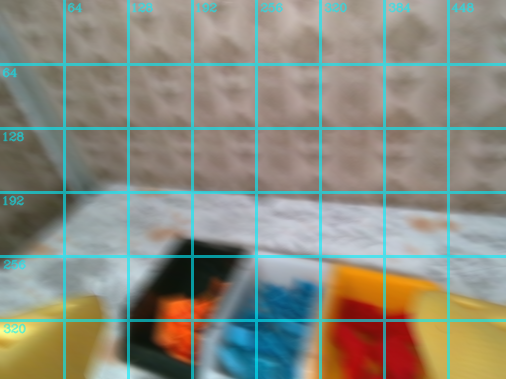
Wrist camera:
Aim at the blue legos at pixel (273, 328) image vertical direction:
down
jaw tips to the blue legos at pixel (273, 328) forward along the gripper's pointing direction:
206 mm
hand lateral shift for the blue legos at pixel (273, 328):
23 mm to the right
